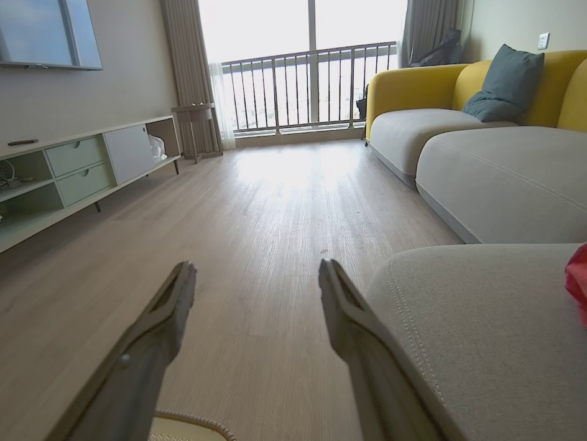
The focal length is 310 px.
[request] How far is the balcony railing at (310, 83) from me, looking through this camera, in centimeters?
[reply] Roughly 352.4 cm.
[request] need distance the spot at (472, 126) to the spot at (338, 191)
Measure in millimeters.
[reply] Roughly 720 mm.
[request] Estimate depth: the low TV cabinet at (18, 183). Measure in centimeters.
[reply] Roughly 124.7 cm.
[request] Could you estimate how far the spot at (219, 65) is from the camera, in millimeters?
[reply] Roughly 3338 mm.
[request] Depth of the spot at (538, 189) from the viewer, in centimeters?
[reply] Roughly 80.1 cm.
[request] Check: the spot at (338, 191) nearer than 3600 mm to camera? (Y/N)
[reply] Y.
